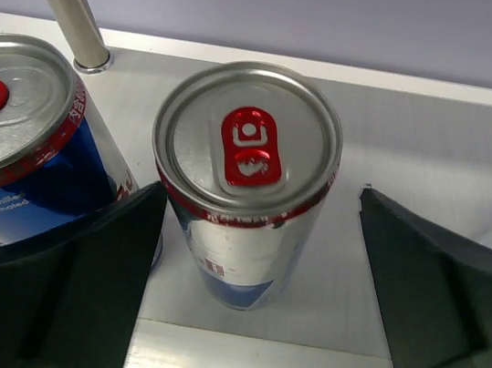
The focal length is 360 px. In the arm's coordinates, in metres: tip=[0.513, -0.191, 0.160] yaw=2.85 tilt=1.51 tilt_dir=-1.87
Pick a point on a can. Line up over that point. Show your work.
Can: pixel (247, 138)
Spot straight below the gripper: (252, 255)
Error right in the image ≈ -0.007 m
Error up in the image ≈ -0.014 m (as if seen from straight overhead; perspective puts the point's pixel above the landing spot)
Image right, in the arm's axes = (cos(yaw), sin(yaw)) = (cos(2.85), sin(2.85)) = (-0.958, 0.287)
Image up, in the arm's axes = (-sin(yaw), cos(yaw)) = (-0.287, -0.958)
Move = error right × image right + error up × image up = -0.007 × (-0.958, 0.287) + (-0.014) × (-0.287, -0.958) = (0.011, 0.011) m
Target = tip + move = (0.513, -0.191) + (0.011, 0.011) = (0.524, -0.180) m
Distance to move = √(0.011² + 0.011²) = 0.016 m
Lined up already (within 0.02 m)? 0.016 < 0.02, so yes
